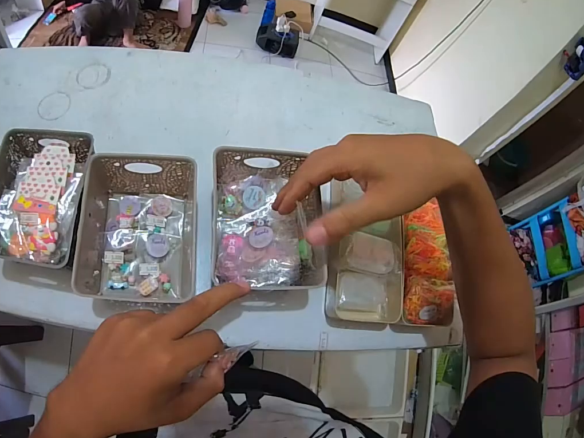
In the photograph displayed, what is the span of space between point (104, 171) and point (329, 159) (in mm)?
219

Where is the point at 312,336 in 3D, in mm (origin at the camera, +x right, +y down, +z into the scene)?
(26, 130, 381)

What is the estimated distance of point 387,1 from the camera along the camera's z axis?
6.547 feet

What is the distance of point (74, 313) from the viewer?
309mm

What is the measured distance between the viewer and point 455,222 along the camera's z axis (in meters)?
0.288

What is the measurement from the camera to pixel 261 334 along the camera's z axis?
362mm

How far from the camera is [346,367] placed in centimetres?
106.1

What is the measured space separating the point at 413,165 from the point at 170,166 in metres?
0.225

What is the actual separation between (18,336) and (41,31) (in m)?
1.854

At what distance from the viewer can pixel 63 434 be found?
18.9cm

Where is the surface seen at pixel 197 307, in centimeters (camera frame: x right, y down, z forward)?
(-6.8, 6.6, 24.9)

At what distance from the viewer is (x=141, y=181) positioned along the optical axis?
0.344 m

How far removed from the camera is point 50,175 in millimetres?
285

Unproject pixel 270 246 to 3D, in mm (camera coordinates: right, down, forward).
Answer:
(-21, 26, 347)

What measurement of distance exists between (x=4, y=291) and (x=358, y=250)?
0.400 m

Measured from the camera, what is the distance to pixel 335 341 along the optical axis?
1.279ft
